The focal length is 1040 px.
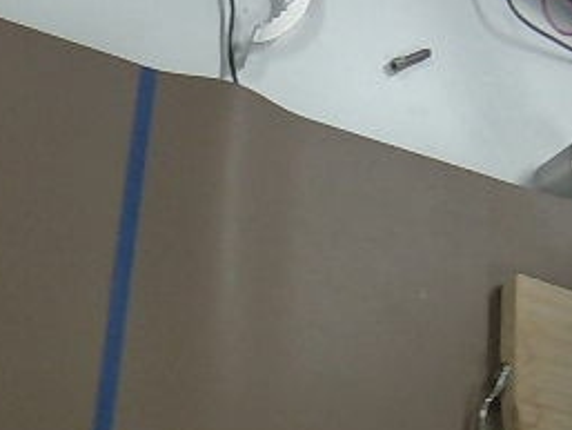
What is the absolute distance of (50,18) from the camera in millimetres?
724

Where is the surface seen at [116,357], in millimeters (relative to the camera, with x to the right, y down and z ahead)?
(-89, 75, 539)

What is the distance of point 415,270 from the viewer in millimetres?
643

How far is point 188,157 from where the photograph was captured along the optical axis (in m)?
0.604

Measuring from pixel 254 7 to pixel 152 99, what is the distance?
0.725 feet

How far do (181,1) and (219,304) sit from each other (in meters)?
0.291

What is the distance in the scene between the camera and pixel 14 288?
1.741 feet

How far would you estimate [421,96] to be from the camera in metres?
0.846

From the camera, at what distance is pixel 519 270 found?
67.8 centimetres

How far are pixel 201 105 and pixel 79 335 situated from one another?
0.164 m

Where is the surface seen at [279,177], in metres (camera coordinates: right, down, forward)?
(-0.004, -0.022, 0.626)

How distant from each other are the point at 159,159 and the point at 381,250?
0.148 m

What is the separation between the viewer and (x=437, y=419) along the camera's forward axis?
608mm

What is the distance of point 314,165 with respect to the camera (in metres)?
0.641

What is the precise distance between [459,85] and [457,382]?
12.66 inches

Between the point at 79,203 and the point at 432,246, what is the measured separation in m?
0.226

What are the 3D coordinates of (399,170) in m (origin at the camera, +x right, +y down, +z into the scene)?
(0.072, -0.028, 0.669)

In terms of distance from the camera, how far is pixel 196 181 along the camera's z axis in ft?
1.970
